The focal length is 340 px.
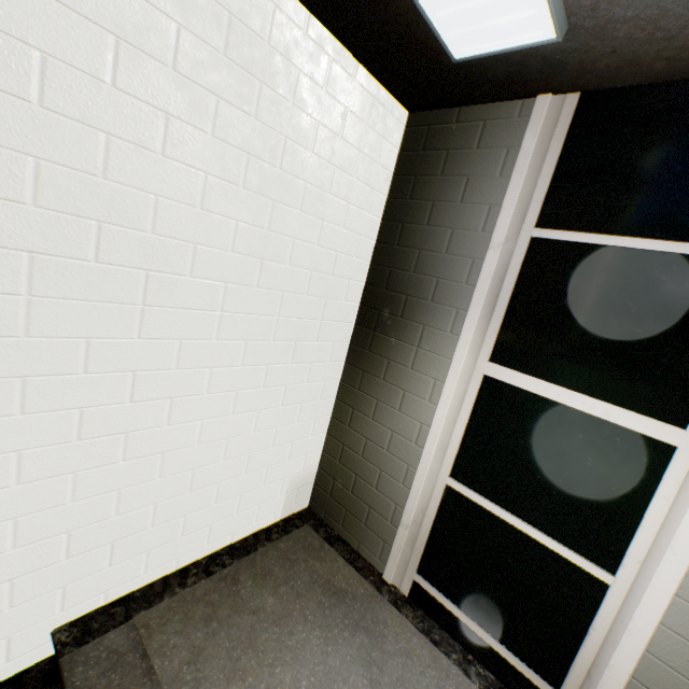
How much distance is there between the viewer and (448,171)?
232cm

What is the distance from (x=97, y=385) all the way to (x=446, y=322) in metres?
2.00

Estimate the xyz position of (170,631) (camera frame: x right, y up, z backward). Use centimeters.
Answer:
(-97, -160, -192)

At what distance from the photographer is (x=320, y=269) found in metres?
2.38

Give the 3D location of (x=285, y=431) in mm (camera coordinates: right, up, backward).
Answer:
(-450, -664, -2641)

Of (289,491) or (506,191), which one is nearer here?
(506,191)

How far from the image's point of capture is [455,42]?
1.64m

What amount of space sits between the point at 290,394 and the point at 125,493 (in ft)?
3.70

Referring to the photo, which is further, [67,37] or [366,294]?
[366,294]

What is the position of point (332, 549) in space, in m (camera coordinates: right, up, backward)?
(-0.10, -1.64, -2.76)

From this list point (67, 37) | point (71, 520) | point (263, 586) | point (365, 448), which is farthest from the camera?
point (365, 448)

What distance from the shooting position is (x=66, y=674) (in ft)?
5.37

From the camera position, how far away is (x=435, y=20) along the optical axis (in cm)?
154

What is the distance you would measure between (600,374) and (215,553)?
2.76 meters

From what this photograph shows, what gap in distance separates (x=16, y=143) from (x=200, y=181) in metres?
0.64

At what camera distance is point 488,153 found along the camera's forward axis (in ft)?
7.06

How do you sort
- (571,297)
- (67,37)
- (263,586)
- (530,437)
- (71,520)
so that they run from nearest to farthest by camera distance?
(67,37) < (71,520) < (571,297) < (530,437) < (263,586)

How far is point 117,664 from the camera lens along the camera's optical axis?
1721 millimetres

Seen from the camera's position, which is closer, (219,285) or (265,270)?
(219,285)

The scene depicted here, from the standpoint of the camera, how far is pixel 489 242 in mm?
2146

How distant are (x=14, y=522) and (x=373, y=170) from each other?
2.77m

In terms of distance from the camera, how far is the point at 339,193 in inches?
90.0

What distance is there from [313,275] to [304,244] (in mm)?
222
